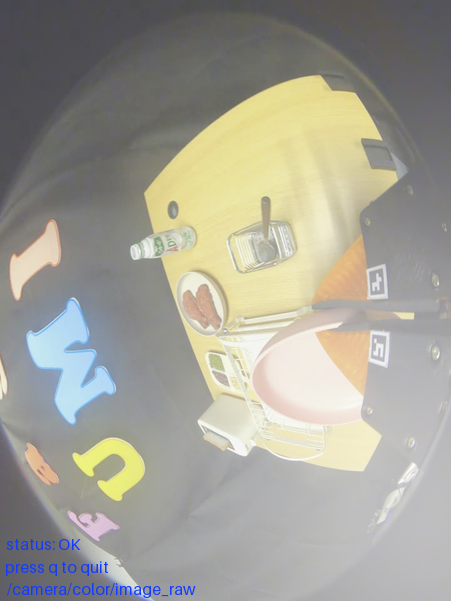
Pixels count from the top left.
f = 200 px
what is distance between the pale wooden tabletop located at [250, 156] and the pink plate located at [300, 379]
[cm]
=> 40.5
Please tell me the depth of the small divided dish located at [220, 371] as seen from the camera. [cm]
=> 68.0
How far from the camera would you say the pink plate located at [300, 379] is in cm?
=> 20.5
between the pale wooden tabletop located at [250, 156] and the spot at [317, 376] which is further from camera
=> pale wooden tabletop located at [250, 156]
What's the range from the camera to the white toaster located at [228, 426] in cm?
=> 57.4
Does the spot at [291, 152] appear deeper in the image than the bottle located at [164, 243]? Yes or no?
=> No.
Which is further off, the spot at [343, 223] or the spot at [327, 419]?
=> spot at [343, 223]
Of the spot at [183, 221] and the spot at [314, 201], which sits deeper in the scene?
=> spot at [183, 221]
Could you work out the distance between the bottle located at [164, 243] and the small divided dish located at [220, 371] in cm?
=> 46.6
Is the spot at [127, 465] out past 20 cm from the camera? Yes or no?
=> Yes.
